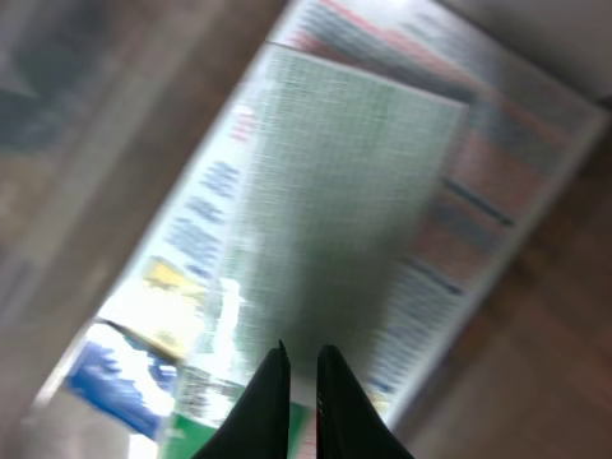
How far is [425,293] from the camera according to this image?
5.21 inches

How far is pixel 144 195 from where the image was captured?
16.1 centimetres

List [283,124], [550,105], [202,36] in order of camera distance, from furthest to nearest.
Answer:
[202,36] > [550,105] > [283,124]

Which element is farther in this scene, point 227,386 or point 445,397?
point 445,397

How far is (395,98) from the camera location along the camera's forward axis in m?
0.10

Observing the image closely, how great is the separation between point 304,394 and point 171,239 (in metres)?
0.06

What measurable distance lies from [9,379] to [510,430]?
8.10 inches

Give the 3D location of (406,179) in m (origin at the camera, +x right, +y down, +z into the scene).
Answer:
(0.025, -0.013, 0.105)

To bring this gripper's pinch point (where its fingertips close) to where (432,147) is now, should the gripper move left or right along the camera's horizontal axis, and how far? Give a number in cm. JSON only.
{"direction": "right", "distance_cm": 3.3}

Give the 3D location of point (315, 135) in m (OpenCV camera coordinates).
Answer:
(0.002, -0.022, 0.098)

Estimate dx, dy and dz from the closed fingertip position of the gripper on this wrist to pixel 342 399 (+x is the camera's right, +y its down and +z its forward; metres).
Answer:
(0.007, -0.005, -0.024)

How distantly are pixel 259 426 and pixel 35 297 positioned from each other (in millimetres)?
144

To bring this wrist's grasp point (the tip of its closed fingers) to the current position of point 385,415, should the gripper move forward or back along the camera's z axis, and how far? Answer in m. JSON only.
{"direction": "forward", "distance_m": 0.044}

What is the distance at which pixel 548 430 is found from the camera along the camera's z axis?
16.6 cm

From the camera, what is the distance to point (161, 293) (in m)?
0.13

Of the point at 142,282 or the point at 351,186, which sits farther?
the point at 142,282

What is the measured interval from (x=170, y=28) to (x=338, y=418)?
14.9 cm

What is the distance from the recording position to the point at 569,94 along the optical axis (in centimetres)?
12.3

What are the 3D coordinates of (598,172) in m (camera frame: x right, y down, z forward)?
(0.111, -0.022, 0.156)

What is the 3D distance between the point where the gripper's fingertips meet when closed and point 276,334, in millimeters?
13

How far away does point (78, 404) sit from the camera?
0.554 ft

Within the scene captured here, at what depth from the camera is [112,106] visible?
0.517 ft

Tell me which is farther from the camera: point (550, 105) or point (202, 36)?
point (202, 36)

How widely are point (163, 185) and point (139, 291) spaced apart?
0.05m

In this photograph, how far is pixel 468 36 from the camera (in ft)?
0.40

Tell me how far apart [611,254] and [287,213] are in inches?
5.37

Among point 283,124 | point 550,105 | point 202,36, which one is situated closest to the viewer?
point 283,124
